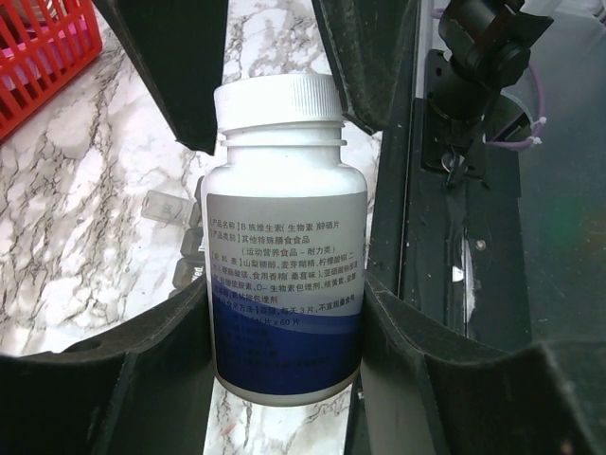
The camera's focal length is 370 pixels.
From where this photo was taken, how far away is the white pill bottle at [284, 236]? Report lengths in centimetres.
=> about 9.3 centimetres
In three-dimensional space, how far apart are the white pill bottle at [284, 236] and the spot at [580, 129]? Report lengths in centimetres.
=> about 52.9 centimetres
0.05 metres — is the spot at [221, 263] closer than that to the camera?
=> nope
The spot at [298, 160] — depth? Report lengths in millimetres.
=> about 94 millimetres
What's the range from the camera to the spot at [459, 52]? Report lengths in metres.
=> about 0.357 metres
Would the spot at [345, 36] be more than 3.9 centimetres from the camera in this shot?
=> yep
